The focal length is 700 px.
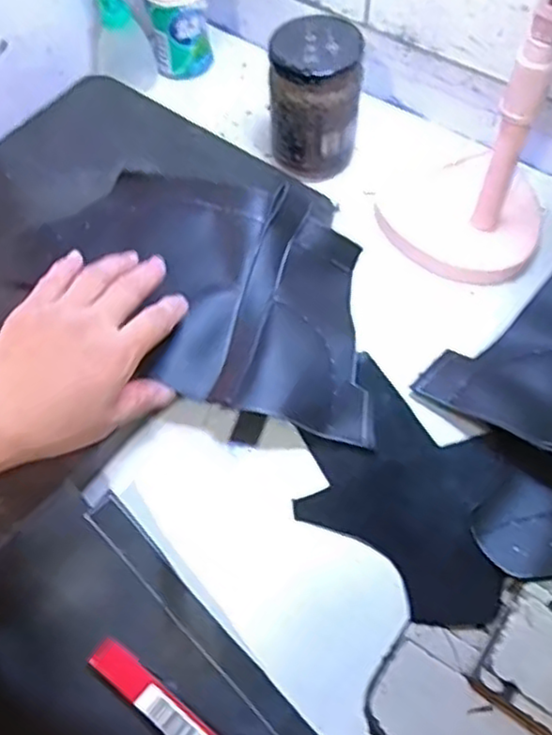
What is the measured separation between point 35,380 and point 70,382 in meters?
0.017

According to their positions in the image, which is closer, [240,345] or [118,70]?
[240,345]

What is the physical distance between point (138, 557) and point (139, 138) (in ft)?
1.093

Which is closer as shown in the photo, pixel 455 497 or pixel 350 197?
pixel 455 497

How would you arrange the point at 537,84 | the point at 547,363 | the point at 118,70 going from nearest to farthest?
the point at 537,84 < the point at 547,363 < the point at 118,70

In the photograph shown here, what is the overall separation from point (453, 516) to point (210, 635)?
6.06 inches

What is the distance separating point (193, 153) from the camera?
54.5 centimetres

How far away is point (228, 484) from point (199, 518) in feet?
0.091

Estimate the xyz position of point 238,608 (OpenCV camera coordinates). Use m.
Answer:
(-0.021, 0.137, 0.390)

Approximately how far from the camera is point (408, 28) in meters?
0.565

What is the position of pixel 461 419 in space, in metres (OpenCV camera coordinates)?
(0.117, 0.033, 0.446)

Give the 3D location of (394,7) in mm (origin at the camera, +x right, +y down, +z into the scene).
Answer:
(92, -280, 560)

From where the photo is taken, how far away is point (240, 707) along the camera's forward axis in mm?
366

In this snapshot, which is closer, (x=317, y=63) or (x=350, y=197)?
(x=317, y=63)

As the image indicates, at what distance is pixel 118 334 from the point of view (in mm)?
377

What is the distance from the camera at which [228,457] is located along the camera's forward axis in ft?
1.432

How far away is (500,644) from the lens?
37.0 cm

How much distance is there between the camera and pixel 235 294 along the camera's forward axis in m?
0.464

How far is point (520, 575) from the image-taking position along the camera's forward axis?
390 mm

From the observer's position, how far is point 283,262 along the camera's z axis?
1.557 feet

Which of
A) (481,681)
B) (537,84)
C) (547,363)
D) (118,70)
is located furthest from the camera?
(118,70)

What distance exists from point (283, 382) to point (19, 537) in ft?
0.590

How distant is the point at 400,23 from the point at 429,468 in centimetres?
36.2
